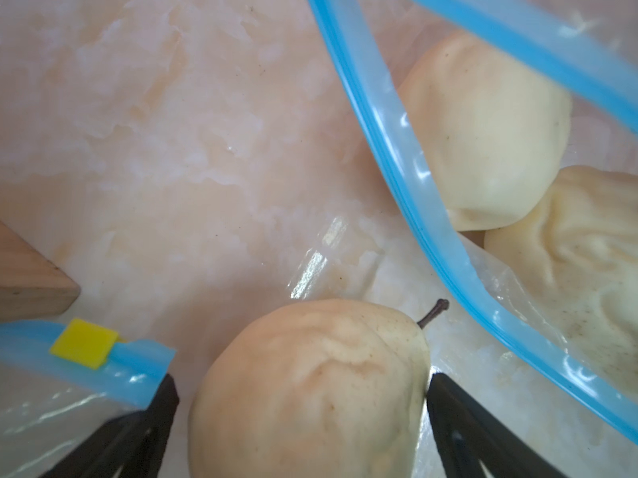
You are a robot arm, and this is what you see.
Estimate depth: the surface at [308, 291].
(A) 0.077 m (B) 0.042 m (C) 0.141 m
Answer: (C)
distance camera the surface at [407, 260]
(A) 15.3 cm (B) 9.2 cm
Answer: (A)
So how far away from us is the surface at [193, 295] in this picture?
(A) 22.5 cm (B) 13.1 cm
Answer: (B)
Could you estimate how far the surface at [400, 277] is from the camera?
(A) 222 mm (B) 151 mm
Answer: (B)
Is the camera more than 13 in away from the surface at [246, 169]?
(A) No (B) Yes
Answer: (A)
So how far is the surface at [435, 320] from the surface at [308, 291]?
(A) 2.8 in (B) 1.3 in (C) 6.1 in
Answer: (A)
